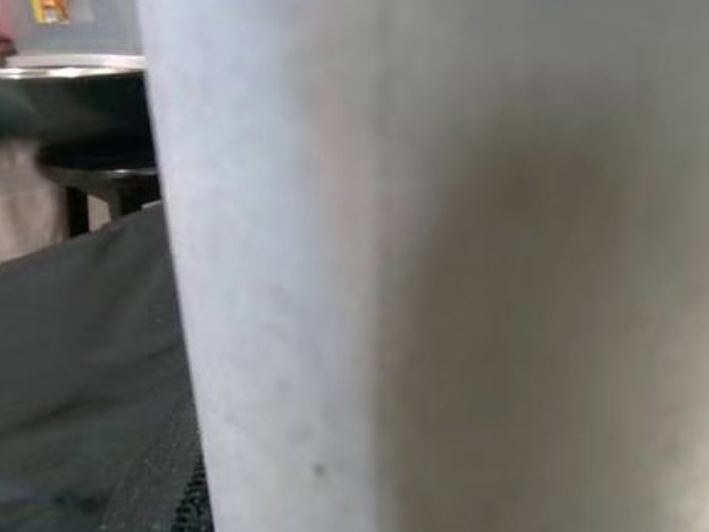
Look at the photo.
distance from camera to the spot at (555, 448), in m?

About 0.051 m

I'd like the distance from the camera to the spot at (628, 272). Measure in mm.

About 45 mm

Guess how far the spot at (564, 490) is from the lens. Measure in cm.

About 5.2 cm

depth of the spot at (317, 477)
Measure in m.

About 0.055 m

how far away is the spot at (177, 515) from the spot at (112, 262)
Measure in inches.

About 13.1 in

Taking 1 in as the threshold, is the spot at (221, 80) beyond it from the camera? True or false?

True

